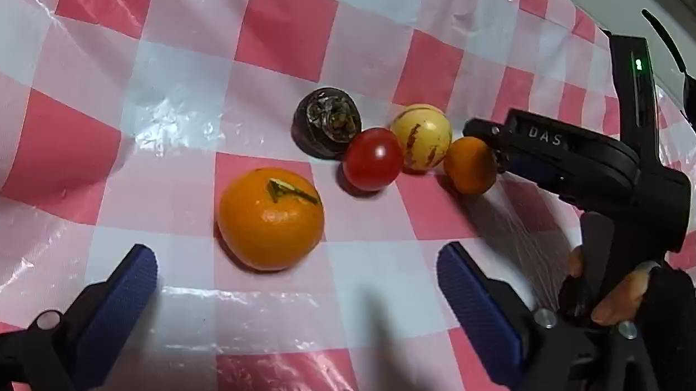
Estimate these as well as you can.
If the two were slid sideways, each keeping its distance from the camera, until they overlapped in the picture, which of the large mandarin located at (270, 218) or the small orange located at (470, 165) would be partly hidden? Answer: the small orange
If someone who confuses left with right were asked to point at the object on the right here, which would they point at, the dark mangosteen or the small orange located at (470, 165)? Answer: the dark mangosteen
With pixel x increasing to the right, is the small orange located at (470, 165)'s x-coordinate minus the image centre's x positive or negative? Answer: positive
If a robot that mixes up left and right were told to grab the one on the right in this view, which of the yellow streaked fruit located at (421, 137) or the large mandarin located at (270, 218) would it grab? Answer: the large mandarin
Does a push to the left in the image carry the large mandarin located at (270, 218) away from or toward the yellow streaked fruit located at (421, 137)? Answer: away from
